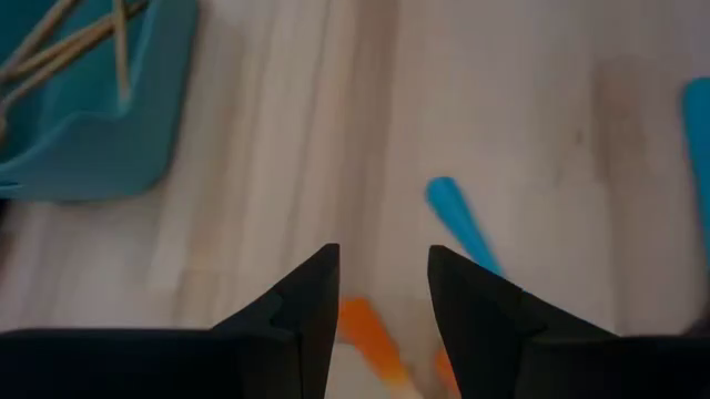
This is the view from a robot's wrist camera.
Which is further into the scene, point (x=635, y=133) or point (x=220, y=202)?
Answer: point (x=220, y=202)
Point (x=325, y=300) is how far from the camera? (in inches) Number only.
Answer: 3.1
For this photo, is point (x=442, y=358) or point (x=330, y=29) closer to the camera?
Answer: point (x=442, y=358)
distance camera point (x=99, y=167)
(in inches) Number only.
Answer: 7.6
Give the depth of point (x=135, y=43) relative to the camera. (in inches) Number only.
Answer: 10.0
